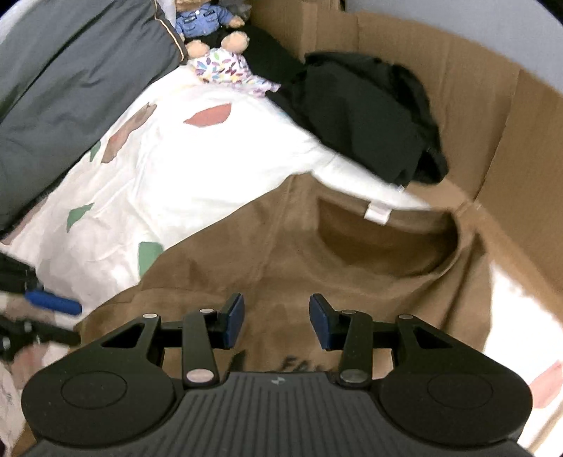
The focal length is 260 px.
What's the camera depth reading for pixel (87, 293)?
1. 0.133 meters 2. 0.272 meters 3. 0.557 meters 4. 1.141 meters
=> 2.
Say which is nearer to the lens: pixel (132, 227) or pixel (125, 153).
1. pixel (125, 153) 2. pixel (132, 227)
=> 2.
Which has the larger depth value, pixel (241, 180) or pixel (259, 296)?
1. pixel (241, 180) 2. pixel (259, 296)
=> 1.
